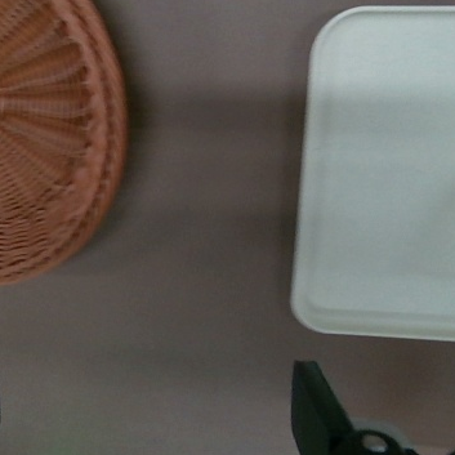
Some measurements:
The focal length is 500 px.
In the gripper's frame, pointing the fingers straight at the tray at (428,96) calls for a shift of 18.8 cm right and 9.8 cm up.
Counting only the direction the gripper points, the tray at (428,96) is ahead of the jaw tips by 21.3 cm.
